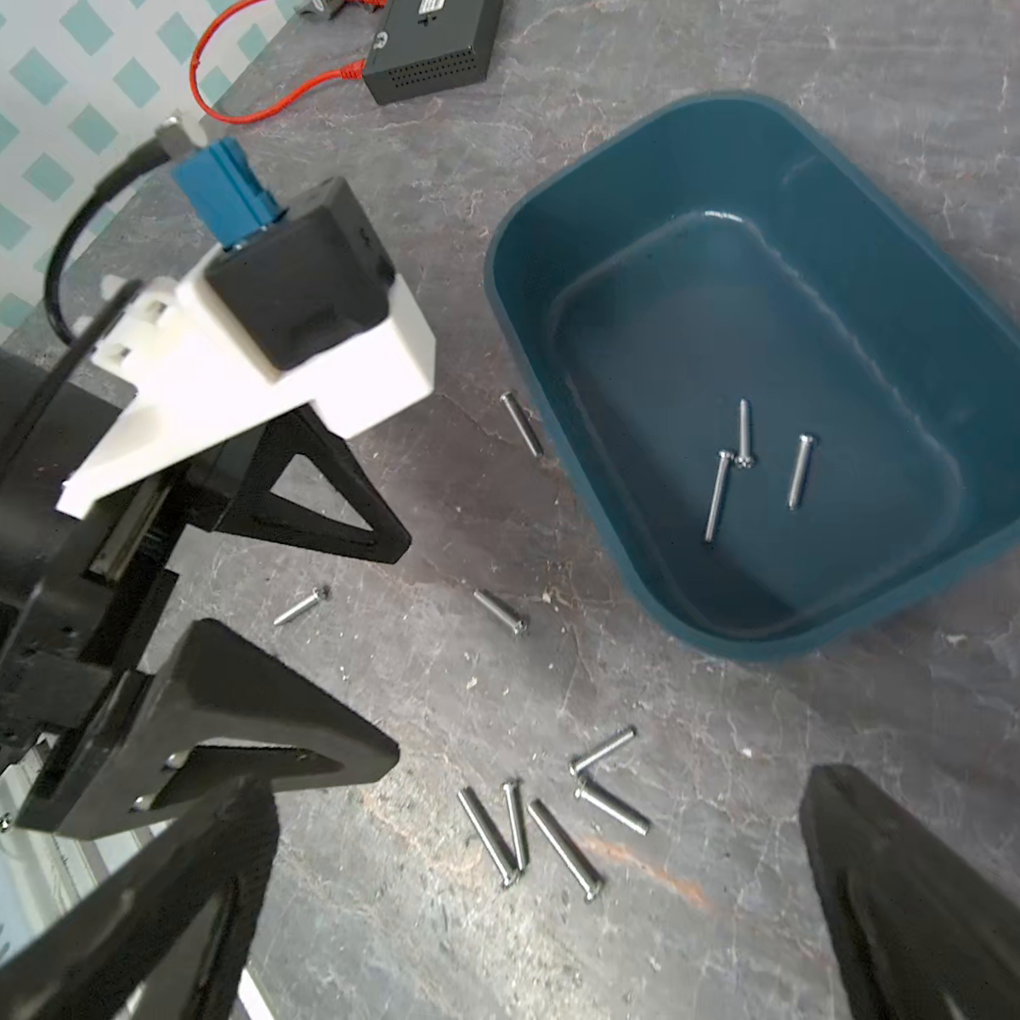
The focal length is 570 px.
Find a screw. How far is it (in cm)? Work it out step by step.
Pixel: (802, 455)
Opposite edges: (793, 509), (808, 434)
Apparent span = √((808 - 793)² + (509 - 434)²) = 76 px
Actual span ≈ 3.5 cm
Depth = focal length · actual span / apparent span = 570 · 3.5 / 76 = 26.2 cm
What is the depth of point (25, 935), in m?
0.312
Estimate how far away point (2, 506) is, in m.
0.144
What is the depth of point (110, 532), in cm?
14.0
